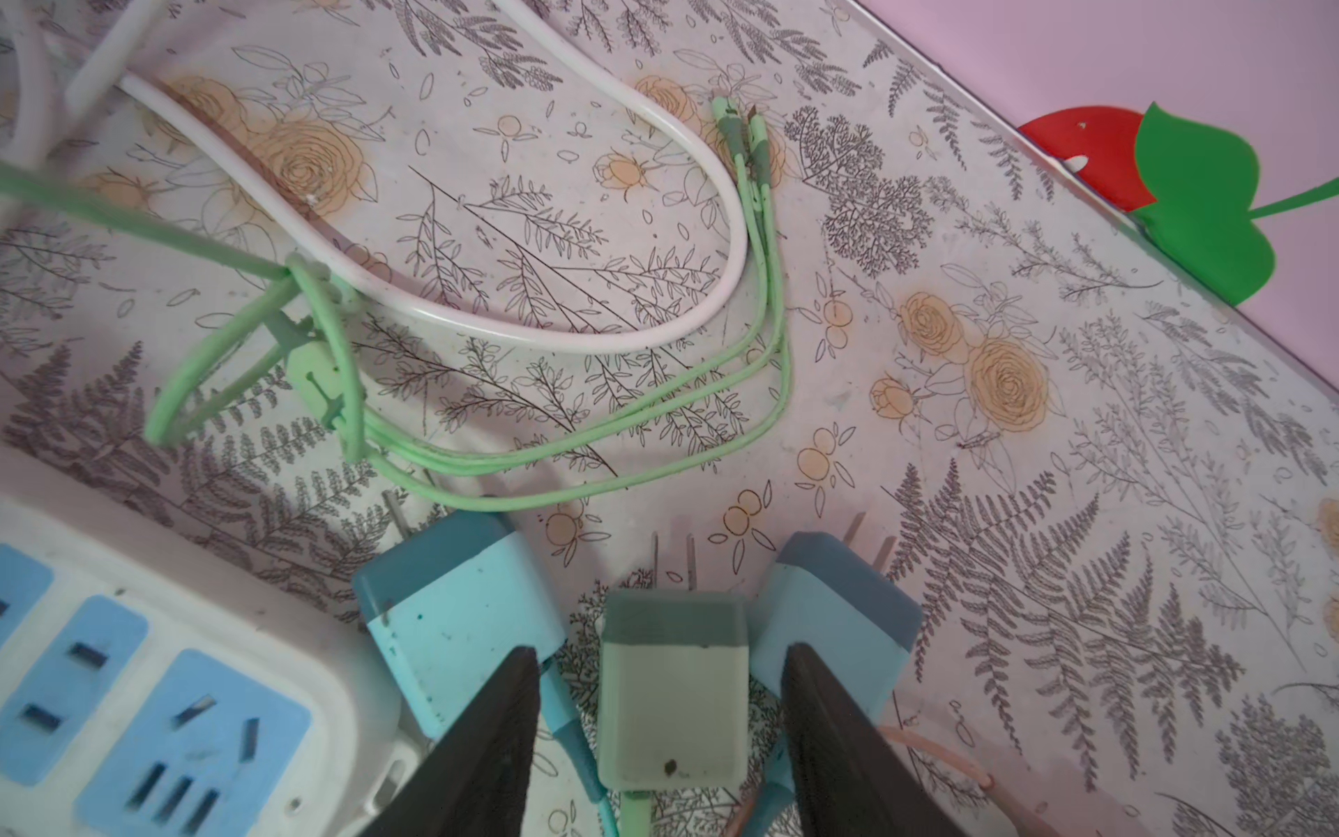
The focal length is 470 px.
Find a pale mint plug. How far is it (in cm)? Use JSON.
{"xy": [674, 697], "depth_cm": 12.4}
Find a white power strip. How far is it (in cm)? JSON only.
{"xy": [217, 653], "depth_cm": 11.0}
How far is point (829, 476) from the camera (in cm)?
17.8
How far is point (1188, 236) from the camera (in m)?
0.26
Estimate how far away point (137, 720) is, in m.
0.10
